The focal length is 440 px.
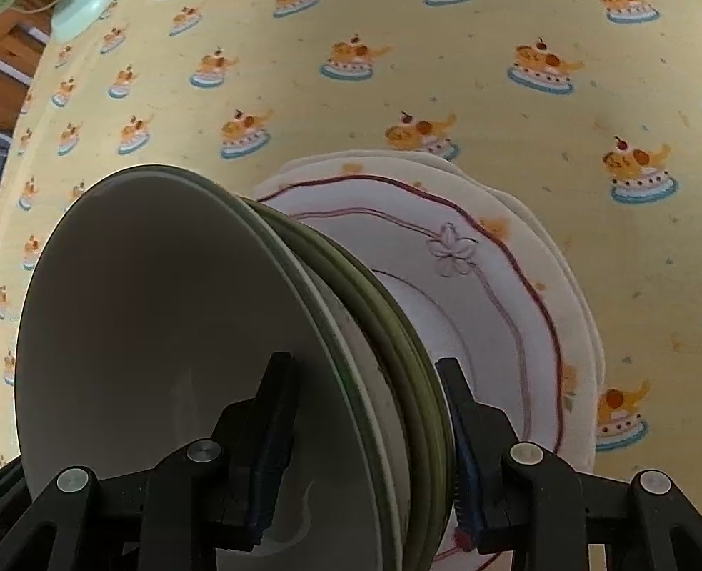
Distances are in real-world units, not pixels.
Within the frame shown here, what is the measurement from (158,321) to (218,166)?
6.48 inches

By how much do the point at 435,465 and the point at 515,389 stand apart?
0.073m

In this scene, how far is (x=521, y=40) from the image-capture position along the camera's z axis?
207 millimetres

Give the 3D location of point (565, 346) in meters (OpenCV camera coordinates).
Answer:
(0.077, 0.023, 0.145)

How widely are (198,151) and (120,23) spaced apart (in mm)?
252

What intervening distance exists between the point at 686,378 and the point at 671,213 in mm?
79

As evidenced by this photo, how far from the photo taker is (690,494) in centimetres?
14.4

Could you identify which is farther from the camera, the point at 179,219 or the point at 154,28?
the point at 154,28

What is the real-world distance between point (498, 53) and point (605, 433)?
8.07 inches

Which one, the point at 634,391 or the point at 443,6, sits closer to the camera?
the point at 634,391

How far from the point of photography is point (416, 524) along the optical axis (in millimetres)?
79

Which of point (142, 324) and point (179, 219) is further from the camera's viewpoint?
point (142, 324)

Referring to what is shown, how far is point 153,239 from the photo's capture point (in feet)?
0.358

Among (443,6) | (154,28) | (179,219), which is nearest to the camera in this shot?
(179,219)

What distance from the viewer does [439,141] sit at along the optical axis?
21.6cm

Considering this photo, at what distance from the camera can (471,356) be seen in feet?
0.504

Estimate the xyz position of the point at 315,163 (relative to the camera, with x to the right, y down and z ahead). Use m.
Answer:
(-0.016, -0.056, 0.195)

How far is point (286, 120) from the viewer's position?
9.98 inches

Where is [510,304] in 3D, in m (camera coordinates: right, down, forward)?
(0.055, 0.007, 0.146)

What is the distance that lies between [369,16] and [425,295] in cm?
19.2

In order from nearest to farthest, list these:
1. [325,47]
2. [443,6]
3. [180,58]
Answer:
[443,6] < [325,47] < [180,58]

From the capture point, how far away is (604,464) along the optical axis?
0.164 m

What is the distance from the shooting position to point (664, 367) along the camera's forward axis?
16.1cm
